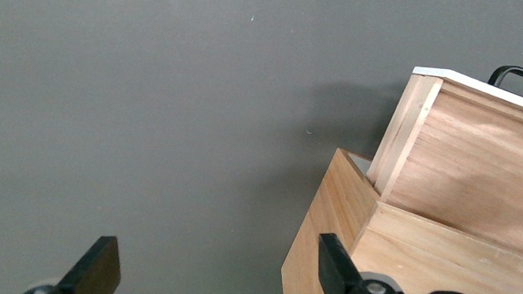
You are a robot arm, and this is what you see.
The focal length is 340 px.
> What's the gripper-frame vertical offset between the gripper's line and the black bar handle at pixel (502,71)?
0.107m up
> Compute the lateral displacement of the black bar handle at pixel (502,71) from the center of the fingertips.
0.307m to the right
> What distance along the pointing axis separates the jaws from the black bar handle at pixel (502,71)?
about 0.235m
